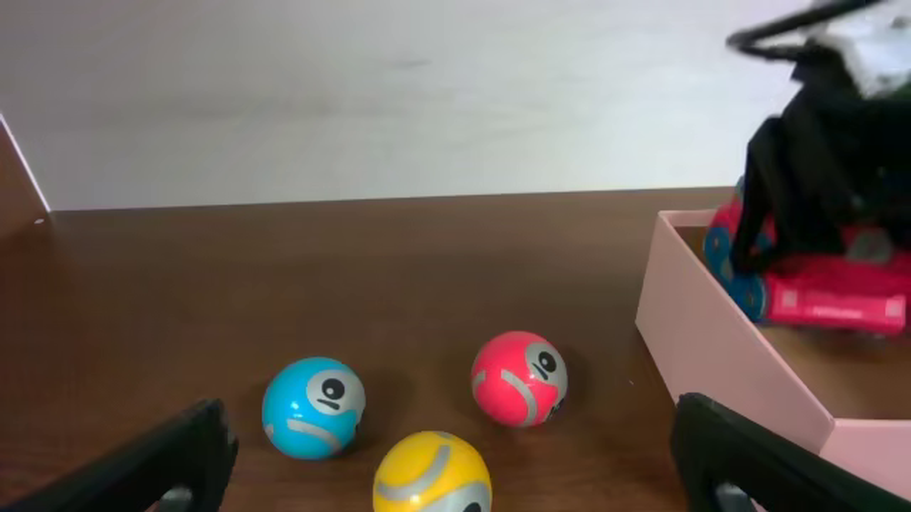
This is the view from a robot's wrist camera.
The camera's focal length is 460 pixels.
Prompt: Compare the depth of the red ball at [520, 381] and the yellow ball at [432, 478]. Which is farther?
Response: The red ball.

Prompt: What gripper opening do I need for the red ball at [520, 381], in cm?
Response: 5.7 centimeters.

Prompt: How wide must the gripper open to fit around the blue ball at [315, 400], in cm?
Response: 5.4 centimeters.

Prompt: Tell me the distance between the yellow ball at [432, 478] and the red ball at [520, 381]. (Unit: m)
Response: 0.081 meters.

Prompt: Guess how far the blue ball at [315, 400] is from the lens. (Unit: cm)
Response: 25.1 centimeters.

